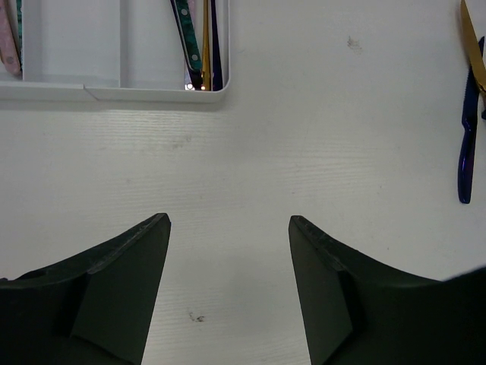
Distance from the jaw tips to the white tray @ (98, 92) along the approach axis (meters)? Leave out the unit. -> 0.160
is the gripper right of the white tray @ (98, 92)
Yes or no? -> yes
